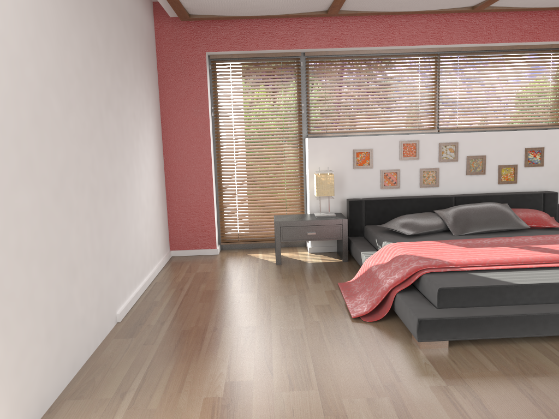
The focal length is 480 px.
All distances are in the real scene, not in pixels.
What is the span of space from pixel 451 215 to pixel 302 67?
2.18 meters

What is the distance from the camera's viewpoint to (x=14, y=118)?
205 centimetres

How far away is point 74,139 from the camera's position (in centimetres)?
269

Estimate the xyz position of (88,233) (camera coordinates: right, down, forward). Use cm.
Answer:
(-112, 14, 284)

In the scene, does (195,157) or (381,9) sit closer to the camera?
(381,9)

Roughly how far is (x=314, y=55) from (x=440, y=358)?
3.50m

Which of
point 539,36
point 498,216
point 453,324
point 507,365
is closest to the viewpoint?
point 507,365

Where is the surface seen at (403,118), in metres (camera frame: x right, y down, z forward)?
(1.36, -1.00, 5.30)

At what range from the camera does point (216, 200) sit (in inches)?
210

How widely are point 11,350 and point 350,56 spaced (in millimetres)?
4307

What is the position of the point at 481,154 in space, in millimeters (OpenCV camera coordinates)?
(2105, -577, 5039)

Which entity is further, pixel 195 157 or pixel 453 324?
pixel 195 157

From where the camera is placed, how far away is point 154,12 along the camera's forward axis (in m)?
4.83

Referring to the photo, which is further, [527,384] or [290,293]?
[290,293]

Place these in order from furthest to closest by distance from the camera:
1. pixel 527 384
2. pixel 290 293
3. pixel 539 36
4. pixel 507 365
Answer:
pixel 539 36
pixel 290 293
pixel 507 365
pixel 527 384

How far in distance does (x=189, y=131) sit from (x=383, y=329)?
9.77 feet

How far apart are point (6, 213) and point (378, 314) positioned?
2.26 metres

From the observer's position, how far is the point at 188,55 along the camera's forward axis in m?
4.90

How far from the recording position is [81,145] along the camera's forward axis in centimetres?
279

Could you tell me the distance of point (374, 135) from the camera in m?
5.28

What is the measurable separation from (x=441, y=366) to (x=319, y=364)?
64 cm

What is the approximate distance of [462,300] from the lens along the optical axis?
284cm

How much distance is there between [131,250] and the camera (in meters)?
3.72
